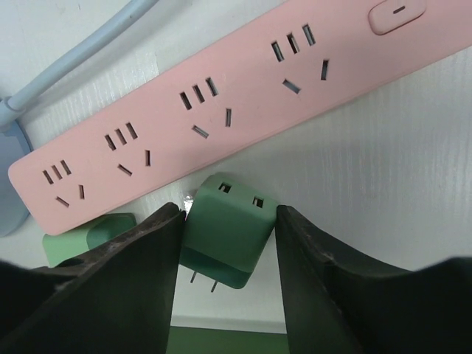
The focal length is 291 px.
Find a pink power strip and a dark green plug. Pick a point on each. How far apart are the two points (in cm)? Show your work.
Pink power strip: pixel (222, 103), depth ≈ 12.0 cm
Dark green plug: pixel (225, 236), depth ≈ 13.3 cm
Difference in the image plane ≈ 5.8 cm
Depth difference = 13.3 - 12.0 = 1.3 cm
Total distance = sqrt(difference in the image plane^2 + depth difference^2) = sqrt(5.8^2 + 1.3^2) = 5.9 cm
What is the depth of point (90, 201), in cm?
14.4
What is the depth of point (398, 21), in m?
0.10
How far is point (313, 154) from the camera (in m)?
0.15
